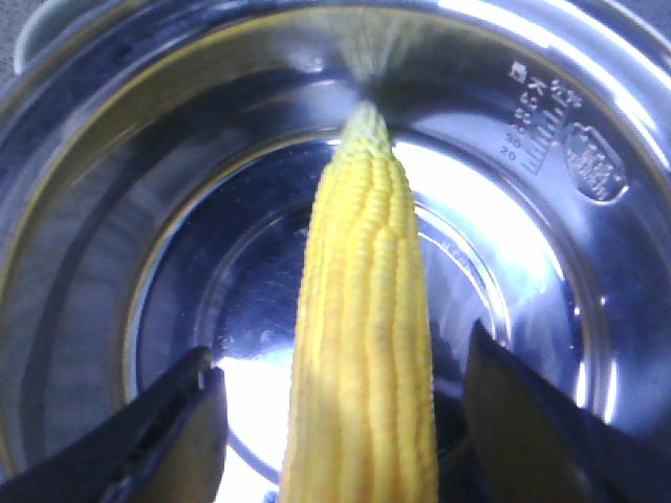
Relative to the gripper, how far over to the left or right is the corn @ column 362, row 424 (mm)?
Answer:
5 millimeters to the right
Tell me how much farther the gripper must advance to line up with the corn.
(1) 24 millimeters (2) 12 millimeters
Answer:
(2) 12 millimeters
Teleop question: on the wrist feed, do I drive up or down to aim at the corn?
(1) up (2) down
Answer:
(2) down
